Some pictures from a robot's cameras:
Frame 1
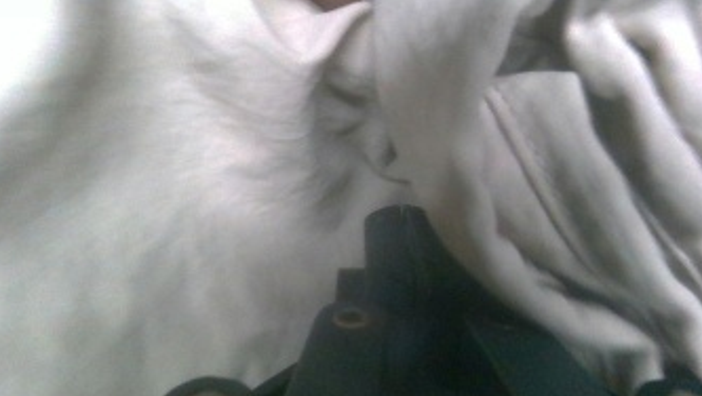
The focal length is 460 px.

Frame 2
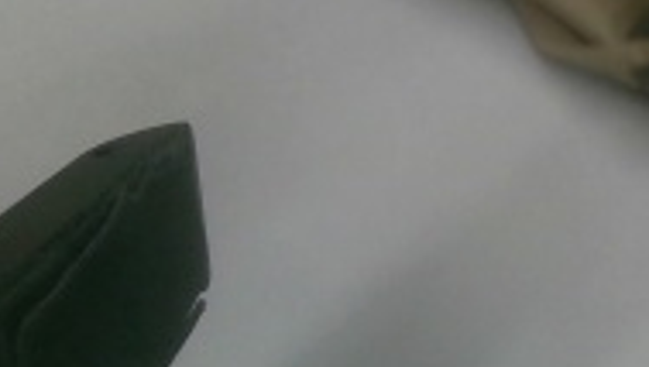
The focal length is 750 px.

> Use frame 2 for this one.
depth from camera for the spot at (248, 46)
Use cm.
Looks like 18.2 cm.
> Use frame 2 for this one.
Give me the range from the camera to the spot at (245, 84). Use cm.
Roughly 17.7 cm.
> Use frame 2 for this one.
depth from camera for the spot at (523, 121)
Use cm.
The spot at (523, 121) sits about 16.9 cm away.
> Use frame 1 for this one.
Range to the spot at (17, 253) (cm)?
Roughly 11.3 cm.
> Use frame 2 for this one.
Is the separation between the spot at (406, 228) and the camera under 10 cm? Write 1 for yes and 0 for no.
0
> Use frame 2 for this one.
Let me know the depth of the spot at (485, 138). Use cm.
Depth: 16.8 cm.
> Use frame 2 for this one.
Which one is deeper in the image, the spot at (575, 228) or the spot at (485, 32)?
The spot at (485, 32) is further.
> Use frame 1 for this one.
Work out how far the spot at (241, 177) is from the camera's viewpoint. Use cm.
About 13.2 cm.
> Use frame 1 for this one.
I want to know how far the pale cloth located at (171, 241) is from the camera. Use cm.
That's 12.6 cm.
